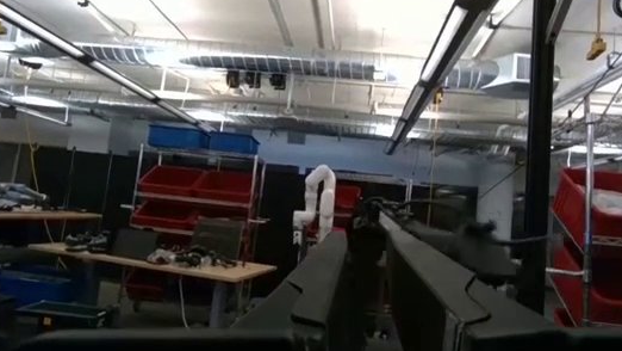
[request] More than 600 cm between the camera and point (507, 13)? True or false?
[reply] false
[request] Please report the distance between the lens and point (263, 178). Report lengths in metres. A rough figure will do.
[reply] 3.72 m
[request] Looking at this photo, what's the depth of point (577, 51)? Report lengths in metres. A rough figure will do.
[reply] 3.30 m
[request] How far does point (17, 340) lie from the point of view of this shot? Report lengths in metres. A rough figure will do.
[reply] 2.25 m
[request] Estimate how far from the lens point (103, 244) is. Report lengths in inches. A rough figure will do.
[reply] 121 in
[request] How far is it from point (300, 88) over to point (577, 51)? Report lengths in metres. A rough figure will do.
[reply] 2.87 m
